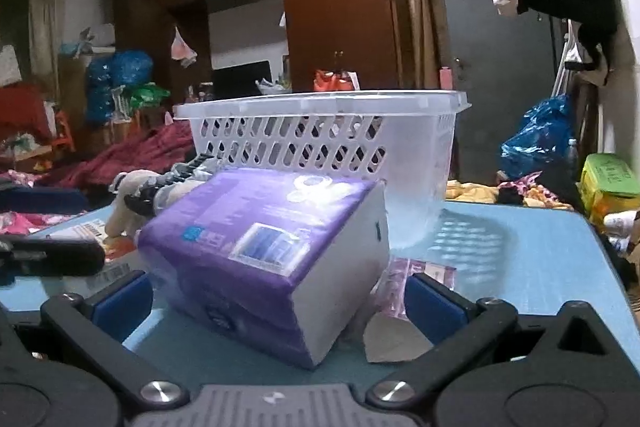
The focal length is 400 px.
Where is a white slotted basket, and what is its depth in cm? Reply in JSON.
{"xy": [395, 136], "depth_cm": 30.0}
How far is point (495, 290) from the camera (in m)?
0.244
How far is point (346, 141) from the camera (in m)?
0.320
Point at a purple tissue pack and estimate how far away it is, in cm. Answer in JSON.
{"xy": [271, 257], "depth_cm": 17.9}
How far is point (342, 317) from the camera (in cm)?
20.3
